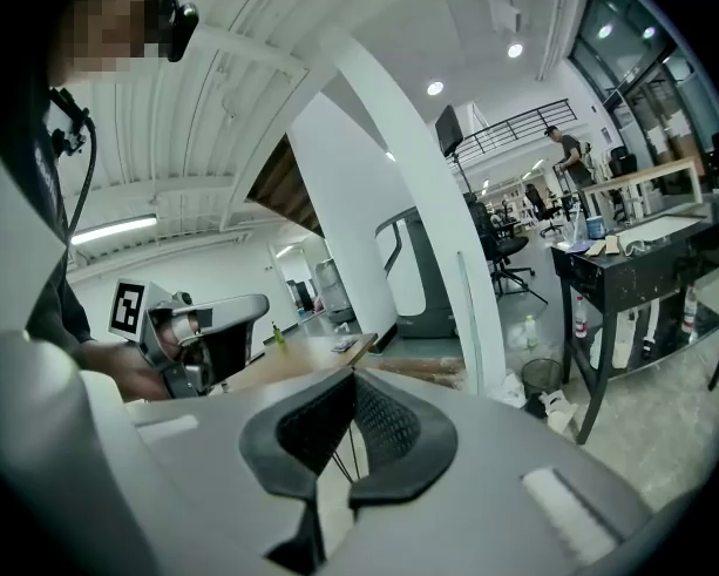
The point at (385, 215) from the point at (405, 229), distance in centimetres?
109 centimetres
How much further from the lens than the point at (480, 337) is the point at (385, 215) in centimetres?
144 centimetres
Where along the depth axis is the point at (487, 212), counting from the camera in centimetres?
185 centimetres
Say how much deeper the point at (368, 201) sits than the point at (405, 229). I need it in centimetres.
73 centimetres
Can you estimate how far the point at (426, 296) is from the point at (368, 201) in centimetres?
136 centimetres
